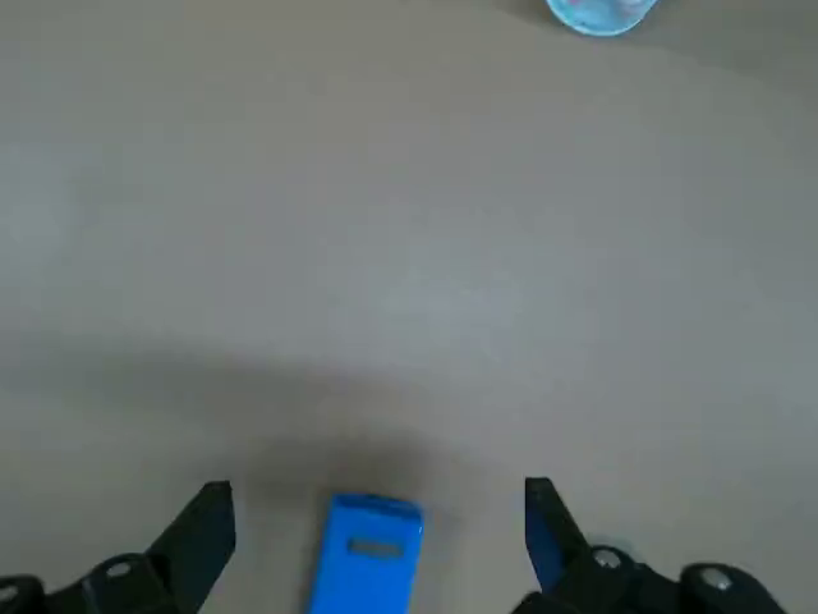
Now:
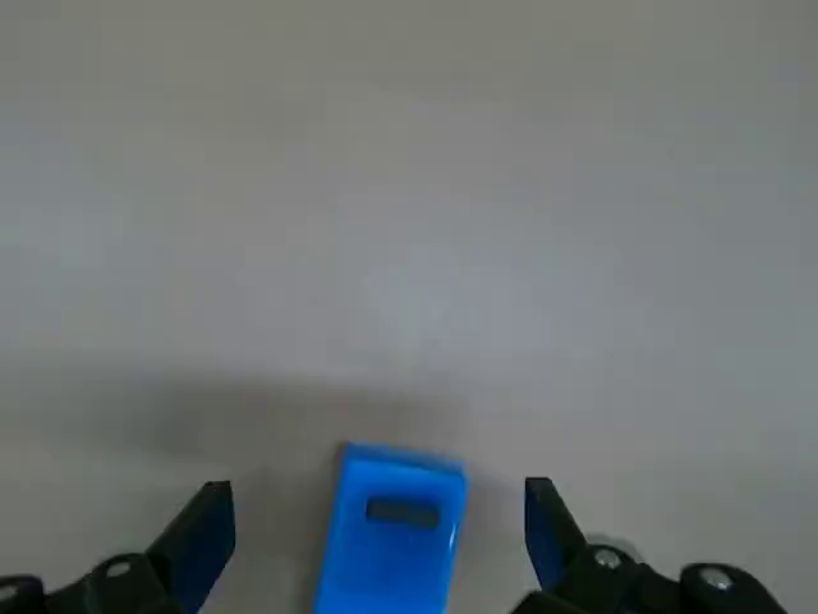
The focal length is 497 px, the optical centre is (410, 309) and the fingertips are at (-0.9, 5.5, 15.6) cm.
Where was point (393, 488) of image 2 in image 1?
[367, 530]
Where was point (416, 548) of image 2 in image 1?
[384, 573]
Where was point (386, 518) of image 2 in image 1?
[363, 551]
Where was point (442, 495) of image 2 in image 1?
[405, 535]
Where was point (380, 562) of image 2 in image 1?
[357, 584]
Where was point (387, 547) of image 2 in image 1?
[363, 573]
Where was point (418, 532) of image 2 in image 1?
[386, 562]
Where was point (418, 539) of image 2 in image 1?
[386, 567]
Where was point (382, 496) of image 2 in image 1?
[360, 536]
